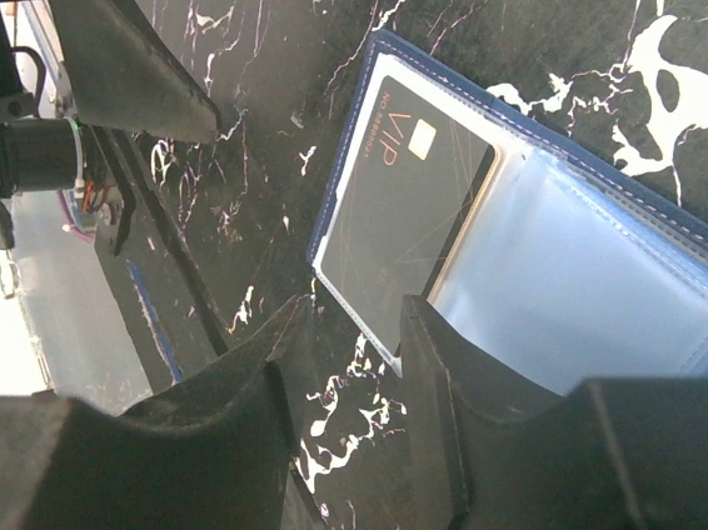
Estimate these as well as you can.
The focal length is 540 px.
To line up with the dark card at <422, 164>, the gripper must shift right.
